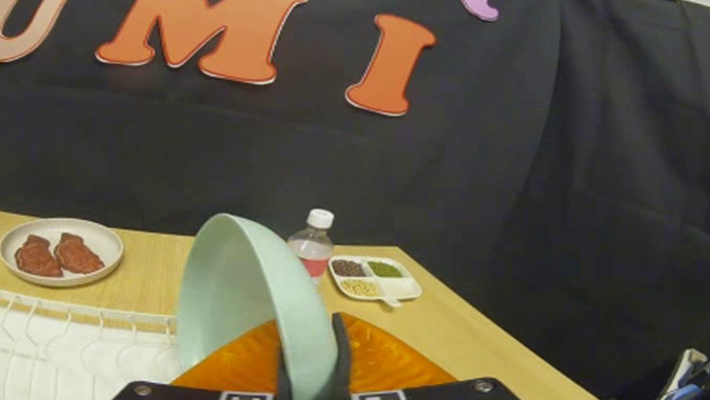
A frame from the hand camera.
the wooden table at pixel 462,332 compared to the white plate at pixel 60,251, nearer: the white plate
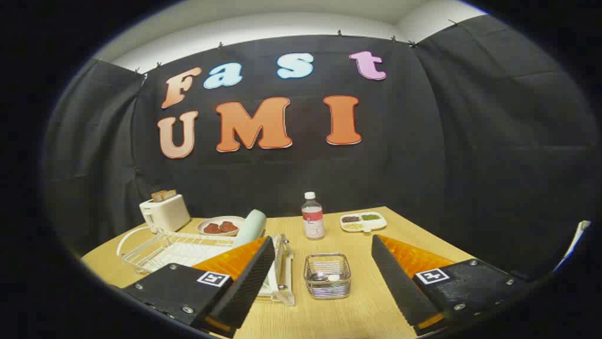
the divided snack tray at pixel 363,222 compared to the wooden table at pixel 359,313, nearer: the wooden table
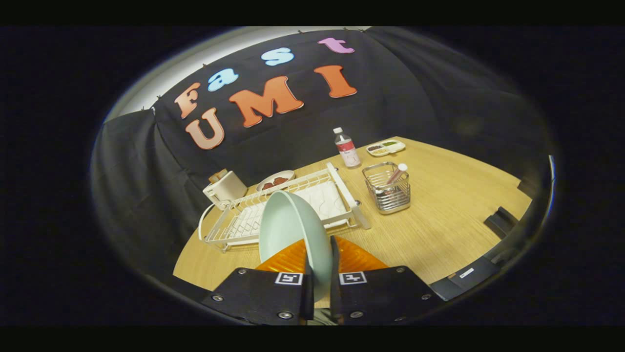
the worktop at pixel 439,230 compared to the spot at pixel 369,223, nearer: the worktop at pixel 439,230
